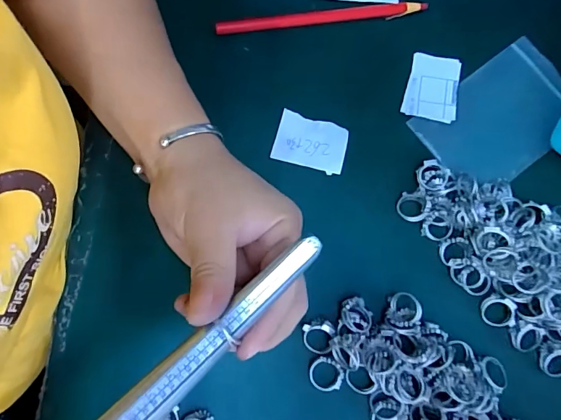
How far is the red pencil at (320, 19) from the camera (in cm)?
34.0
